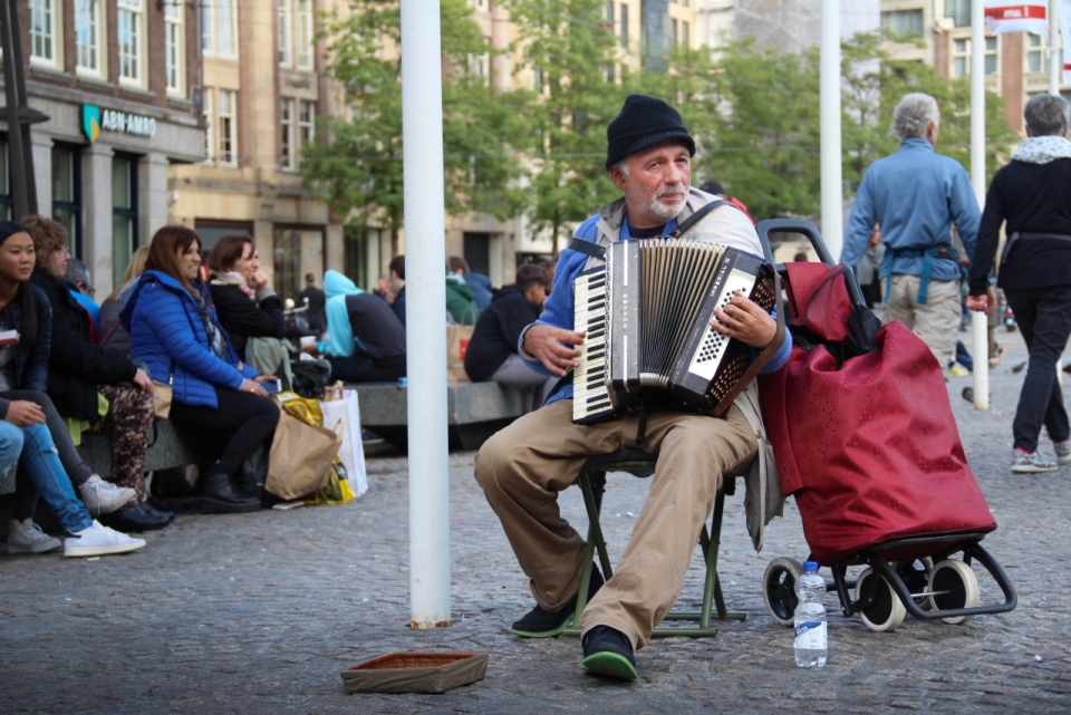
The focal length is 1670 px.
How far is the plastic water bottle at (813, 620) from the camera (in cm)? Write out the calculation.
Opposite edges: (809, 560), (811, 667)
Physical size ≈ 30.0 cm
Size in the image = √((811 - 809)² + (667 - 560)²) = 107 px
Depth = focal length · physical size / size in the image = 1670 · 30.0 / 107 = 468.2 cm
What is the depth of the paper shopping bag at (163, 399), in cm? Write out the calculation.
Opposite edges: (162, 383), (162, 418)
Physical size ≈ 19.5 cm
Size in the image = 418 - 383 = 35 px
Depth = focal length · physical size / size in the image = 1670 · 19.5 / 35 = 930.4 cm
